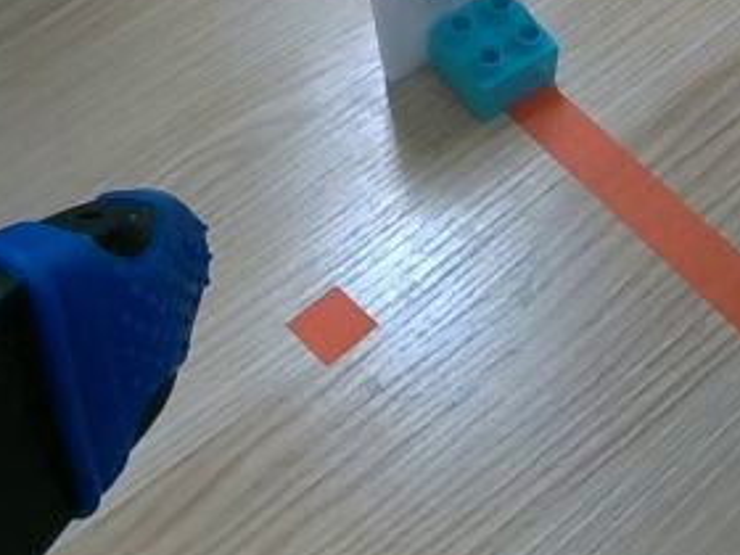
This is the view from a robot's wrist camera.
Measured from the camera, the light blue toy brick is 34.4 cm away.
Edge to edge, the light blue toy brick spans 3.6 cm.
